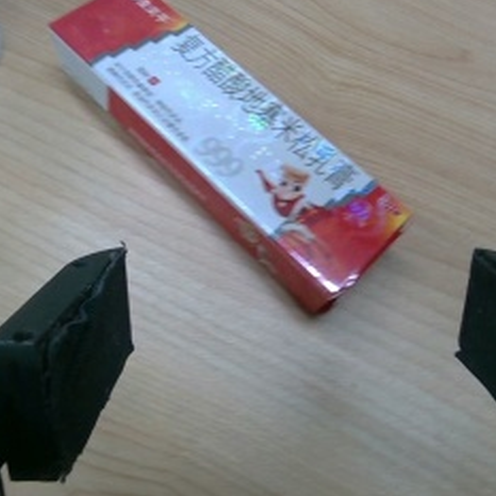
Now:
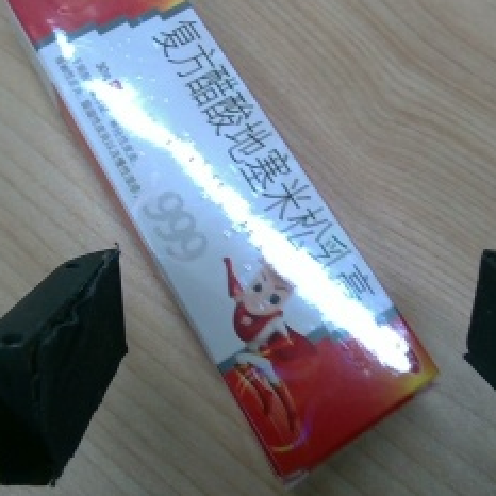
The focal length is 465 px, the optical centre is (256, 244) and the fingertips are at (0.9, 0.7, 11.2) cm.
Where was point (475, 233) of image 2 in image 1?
[410, 150]
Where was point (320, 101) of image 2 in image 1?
[285, 84]
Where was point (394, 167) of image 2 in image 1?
[346, 117]
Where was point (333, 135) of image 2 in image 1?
[299, 104]
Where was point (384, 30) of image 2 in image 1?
[315, 36]
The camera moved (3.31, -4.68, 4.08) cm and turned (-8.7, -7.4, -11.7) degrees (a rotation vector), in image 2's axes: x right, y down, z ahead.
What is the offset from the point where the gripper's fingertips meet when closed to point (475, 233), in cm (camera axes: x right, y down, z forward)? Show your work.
In image 1: (410, 150)
Lens distortion: small
Corrected for the turn = (410, 150) rotated by (8.7, 7.4, 11.7) degrees = (513, 110)
Disparity in y = 110 − 233 = -123 px
Pixels from centre = 110 − 244 = -134 px
Depth = (focal length × move down − pixels from centre × move ahead) / disparity = (465 × (-4.68) − (-134) × 4.08) / (-123) = (-2176.2 − (-546.72)) / (-123) = -1629.48 / (-123) = 13.2 cm
Right of the camera = (x − centre x) × depth / focal length = (475 − 256) × 13.2 / 465 = 6.2 cm
Down from the camera = (y − centre y) × depth / focal length = (233 − 244) × 13.2 / 465 = -0.3 cm
Offset = (right, down, depth) − fingertips = (6.2, -0.3, 13.2) − (0.9, 0.7, 11.2) = (5.3, -1.0, 2.0) cm
Between the fingers? no
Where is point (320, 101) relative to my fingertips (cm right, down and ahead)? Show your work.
In image 1: (285, 84)
Lens distortion: small
Corrected for the turn = (285, 84) rotated by (8.7, 7.4, 11.7) degrees = (393, 13)
Disparity in y = 13 − 101 = -88 px
Pixels from centre = 13 − 244 = -231 px
Depth = (focal length × move down − pixels from centre × move ahead) / disparity = (465 × (-4.68) − (-231) × 4.08) / (-88) = (-2176.2 − (-942.48)) / (-88) = -1233.72 / (-88) = 14.0 cm
Right of the camera = (x − centre x) × depth / focal length = (320 − 256) × 14.0 / 465 = 1.9 cm
Down from the camera = (y − centre y) × depth / focal length = (101 − 244) × 14.0 / 465 = -4.3 cm
Offset = (right, down, depth) − fingertips = (1.9, -4.3, 14.0) − (0.9, 0.7, 11.2) = (1.0, -5.0, 2.8) cm
Between the fingers? no
